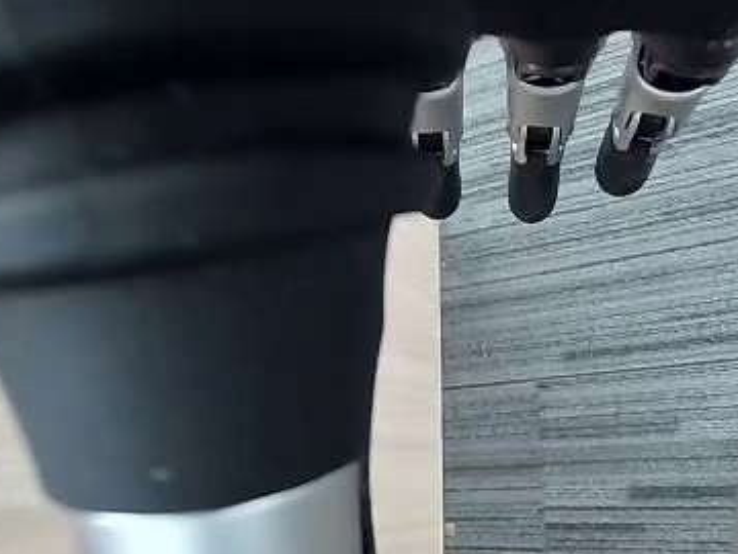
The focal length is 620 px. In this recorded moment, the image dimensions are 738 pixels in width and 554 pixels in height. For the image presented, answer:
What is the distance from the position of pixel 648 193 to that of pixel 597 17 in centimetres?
61.6

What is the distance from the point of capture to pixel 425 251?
74.2cm

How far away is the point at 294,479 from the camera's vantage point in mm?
62

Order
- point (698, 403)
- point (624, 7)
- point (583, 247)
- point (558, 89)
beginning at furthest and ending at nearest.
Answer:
point (583, 247)
point (698, 403)
point (558, 89)
point (624, 7)

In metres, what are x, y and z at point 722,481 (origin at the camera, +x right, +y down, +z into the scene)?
(0.328, 0.188, 0.522)

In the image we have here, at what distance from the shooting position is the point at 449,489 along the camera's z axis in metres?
0.67

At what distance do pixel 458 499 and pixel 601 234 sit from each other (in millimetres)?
333

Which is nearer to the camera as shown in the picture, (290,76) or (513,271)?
(290,76)

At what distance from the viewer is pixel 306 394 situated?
6.2 centimetres

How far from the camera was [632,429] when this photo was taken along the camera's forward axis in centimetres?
58.0

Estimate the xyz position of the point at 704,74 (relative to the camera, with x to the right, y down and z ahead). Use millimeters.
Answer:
(64, -39, 118)

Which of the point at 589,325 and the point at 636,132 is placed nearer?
the point at 636,132

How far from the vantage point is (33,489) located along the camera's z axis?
305 millimetres

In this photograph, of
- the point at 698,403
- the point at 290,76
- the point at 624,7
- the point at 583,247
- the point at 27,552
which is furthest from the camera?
the point at 583,247

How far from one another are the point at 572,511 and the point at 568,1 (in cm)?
60.5

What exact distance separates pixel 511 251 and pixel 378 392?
23.0 cm

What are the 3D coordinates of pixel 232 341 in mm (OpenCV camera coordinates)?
(-12, 6, 58)

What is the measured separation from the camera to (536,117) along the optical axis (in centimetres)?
15.9

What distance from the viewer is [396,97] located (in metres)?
0.06

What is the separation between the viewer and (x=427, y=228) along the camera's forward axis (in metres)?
0.75

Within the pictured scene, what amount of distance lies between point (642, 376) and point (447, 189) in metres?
0.51

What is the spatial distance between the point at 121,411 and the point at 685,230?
650 mm

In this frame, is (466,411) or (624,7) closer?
(624,7)
